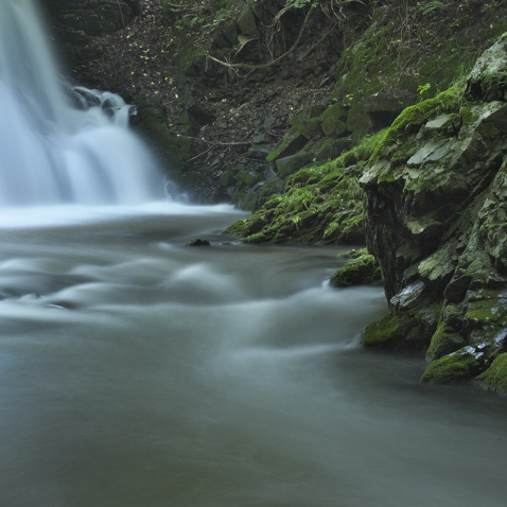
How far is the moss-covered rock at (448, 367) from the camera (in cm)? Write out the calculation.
Edge pixels: (422, 381), (478, 358)
Actual size ≈ 38.5 cm
Size in pixels = √((478 − 422)² + (381 − 358)²) = 61 px
Focal length ≈ 760 px
Depth = focal length × actual size / size in pixels = 760 × 38.5 / 61 = 479.7 cm
